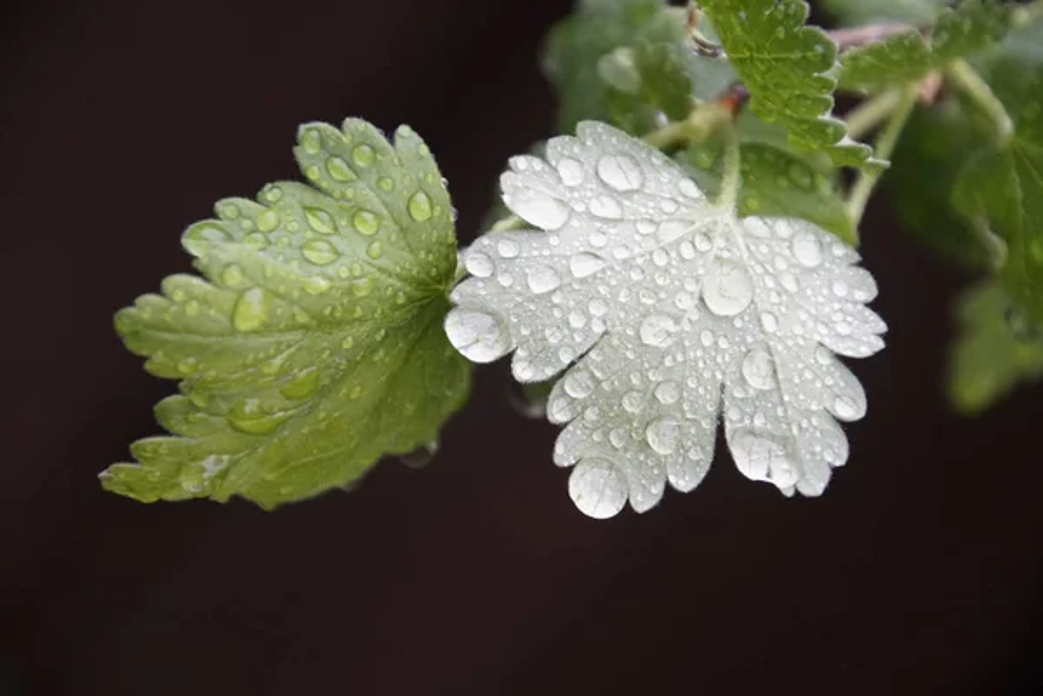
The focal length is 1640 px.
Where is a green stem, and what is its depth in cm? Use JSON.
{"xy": [880, 153], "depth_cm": 13.6}
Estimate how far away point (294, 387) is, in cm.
11.4
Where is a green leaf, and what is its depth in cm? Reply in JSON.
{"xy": [303, 329], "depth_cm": 11.3}
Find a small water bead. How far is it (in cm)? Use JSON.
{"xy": [477, 334], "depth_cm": 11.2}
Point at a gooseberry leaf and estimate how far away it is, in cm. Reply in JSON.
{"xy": [664, 324], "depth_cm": 11.5}
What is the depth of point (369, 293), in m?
0.12
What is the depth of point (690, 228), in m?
0.12
